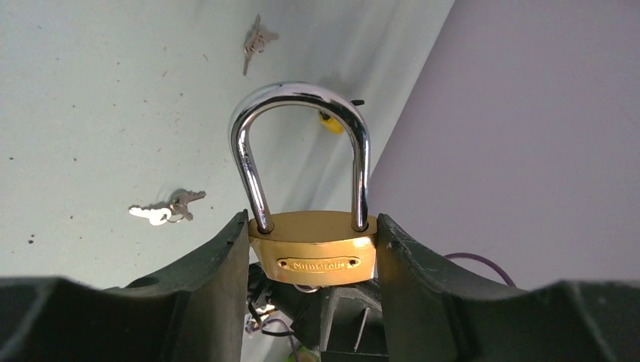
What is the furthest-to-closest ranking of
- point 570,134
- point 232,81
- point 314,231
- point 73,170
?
1. point 570,134
2. point 232,81
3. point 73,170
4. point 314,231

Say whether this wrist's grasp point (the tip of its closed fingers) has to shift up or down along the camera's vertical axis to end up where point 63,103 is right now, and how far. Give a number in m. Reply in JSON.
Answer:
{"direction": "up", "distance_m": 0.066}

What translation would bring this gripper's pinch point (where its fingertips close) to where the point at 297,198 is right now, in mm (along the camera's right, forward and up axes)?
(-37, 360, -8)

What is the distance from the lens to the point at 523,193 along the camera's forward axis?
0.678m

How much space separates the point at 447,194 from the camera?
2.435 ft

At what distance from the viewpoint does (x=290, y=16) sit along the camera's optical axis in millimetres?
316

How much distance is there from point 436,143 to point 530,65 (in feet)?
0.811

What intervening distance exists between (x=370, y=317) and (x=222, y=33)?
243 millimetres

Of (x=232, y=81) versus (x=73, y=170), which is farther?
(x=232, y=81)

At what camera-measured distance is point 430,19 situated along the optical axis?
2.058 feet

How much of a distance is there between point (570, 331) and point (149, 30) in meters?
0.258

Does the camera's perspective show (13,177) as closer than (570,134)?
Yes

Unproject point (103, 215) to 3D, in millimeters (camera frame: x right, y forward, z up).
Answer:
(-169, 249, -26)

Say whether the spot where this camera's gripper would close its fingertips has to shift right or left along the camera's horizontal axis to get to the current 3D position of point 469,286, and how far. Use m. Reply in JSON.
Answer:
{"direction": "right", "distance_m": 0.034}

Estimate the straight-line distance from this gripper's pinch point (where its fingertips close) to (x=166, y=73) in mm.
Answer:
175

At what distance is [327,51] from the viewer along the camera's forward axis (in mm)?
395

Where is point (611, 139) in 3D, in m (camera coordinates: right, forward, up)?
(0.557, 0.619, 0.081)

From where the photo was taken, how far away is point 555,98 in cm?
65.9

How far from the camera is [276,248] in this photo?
0.434ft

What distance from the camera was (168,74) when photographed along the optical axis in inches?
9.46

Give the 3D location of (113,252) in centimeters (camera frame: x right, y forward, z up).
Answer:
(-17.7, 27.2, -6.0)

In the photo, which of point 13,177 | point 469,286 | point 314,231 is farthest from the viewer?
point 13,177

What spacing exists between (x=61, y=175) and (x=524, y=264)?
0.774 metres

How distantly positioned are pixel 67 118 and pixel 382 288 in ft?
0.692

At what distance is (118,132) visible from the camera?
0.752 feet

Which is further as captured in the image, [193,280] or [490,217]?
[490,217]

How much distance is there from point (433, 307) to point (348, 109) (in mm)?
58
